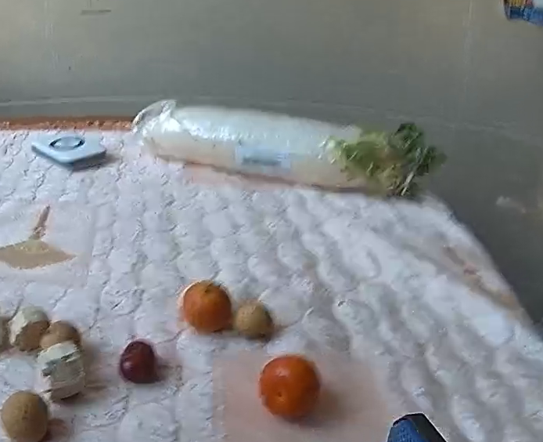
1. Kindly provide the distance between point (83, 9) and point (376, 193).
[A] 0.233 m
[B] 0.372 m
[C] 0.595 m
[D] 0.146 m
[C] 0.595 m
2. what's the real distance point (35, 384) to point (131, 332)
[A] 0.034 m
[B] 0.073 m
[C] 0.108 m
[D] 0.050 m
[B] 0.073 m
3. What's the z-distance of point (83, 9) from the camera?
[A] 0.366 m
[B] 0.744 m
[C] 0.180 m
[D] 0.089 m
[B] 0.744 m
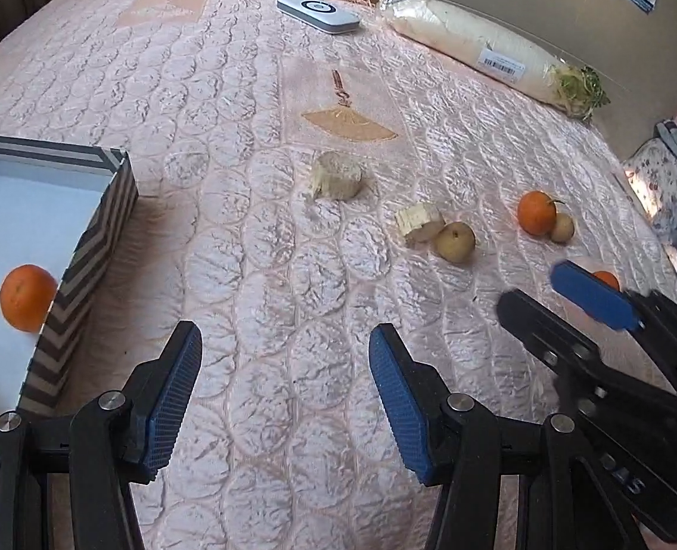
4. Kindly provide the distance between point (287, 104) and point (533, 275).
[A] 0.159 m
[B] 0.227 m
[B] 0.227 m
5. what's the real distance point (61, 146) to point (321, 275)
[A] 0.162 m
[B] 0.108 m
[A] 0.162 m
6. What's the z-distance of point (287, 104) from the camera?
[A] 0.106 m
[B] 0.263 m
[C] 0.067 m
[D] 0.167 m
[B] 0.263 m
